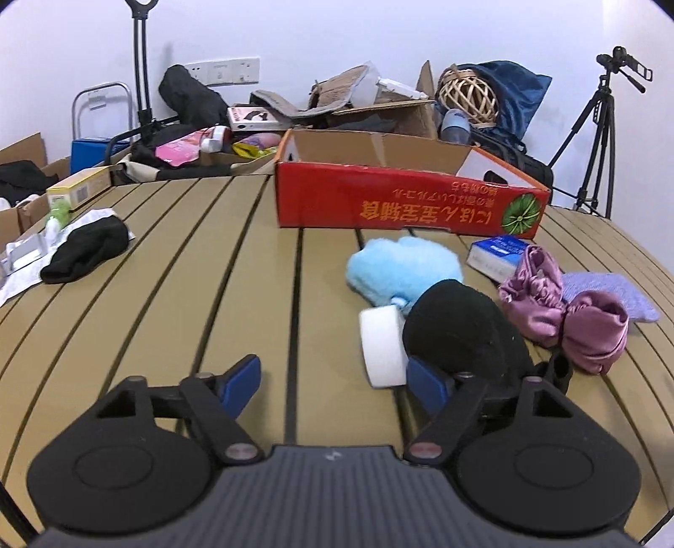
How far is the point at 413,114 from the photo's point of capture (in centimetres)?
60.3

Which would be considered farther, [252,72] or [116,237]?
[252,72]

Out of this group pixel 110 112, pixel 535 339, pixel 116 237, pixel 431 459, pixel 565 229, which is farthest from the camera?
pixel 110 112

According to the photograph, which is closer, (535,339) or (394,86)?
(535,339)

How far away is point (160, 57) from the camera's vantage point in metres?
0.744

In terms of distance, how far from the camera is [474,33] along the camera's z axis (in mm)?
757

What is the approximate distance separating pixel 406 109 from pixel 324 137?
24.3 centimetres

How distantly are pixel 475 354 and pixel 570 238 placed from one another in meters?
0.418

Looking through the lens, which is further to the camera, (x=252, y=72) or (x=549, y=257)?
(x=252, y=72)

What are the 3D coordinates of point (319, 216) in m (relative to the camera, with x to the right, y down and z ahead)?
(-0.016, -0.069, 0.322)

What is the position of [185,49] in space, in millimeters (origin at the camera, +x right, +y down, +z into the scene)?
(-499, -779, 749)

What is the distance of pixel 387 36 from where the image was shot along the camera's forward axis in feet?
2.566

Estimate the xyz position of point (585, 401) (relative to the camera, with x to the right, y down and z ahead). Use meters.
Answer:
(0.177, 0.084, 0.157)

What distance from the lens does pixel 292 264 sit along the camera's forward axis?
274 mm

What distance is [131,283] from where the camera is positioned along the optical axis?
23.8 centimetres

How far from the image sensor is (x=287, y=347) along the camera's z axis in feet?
0.643

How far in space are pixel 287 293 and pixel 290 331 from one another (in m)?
0.041

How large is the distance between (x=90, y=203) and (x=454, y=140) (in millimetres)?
738

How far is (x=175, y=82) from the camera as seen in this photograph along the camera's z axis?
73.5 cm

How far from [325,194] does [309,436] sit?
232 mm

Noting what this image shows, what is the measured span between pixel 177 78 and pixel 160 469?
3.486 ft

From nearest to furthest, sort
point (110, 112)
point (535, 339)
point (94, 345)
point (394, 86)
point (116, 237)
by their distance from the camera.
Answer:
1. point (94, 345)
2. point (535, 339)
3. point (116, 237)
4. point (394, 86)
5. point (110, 112)

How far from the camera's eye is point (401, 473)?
52mm
